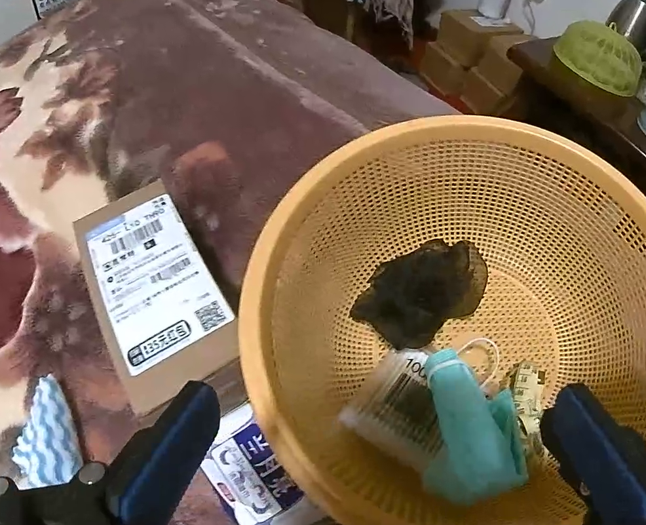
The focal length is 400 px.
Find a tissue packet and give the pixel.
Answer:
(255, 478)

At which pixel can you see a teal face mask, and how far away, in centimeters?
(471, 438), 18.1 centimeters

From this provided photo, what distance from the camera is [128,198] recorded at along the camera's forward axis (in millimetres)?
299

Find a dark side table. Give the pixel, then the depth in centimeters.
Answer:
(589, 111), 68.0 centimeters

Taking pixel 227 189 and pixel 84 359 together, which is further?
pixel 227 189

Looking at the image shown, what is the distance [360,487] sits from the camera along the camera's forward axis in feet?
0.598

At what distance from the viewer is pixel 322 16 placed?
4.886 ft

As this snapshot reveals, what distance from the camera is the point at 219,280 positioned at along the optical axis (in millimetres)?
331

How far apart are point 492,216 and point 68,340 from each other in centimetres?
37.4

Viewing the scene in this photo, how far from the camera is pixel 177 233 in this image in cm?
27.8

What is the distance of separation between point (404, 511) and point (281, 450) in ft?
0.229

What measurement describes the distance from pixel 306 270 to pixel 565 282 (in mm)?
202

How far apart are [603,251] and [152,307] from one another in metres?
0.313

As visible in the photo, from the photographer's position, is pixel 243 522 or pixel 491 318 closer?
pixel 243 522

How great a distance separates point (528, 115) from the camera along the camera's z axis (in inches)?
36.22

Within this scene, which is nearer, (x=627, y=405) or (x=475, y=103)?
(x=627, y=405)

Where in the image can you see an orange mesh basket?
(458,130)

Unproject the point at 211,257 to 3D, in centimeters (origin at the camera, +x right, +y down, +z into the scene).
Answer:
(-9.7, -0.4, 34.3)

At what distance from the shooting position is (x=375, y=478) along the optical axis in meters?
0.200

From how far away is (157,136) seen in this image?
415mm

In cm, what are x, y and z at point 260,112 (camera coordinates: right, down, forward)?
(-7.3, -16.4, 42.4)

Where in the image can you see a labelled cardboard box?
[156,281]

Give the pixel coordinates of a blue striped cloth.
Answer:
(45, 425)
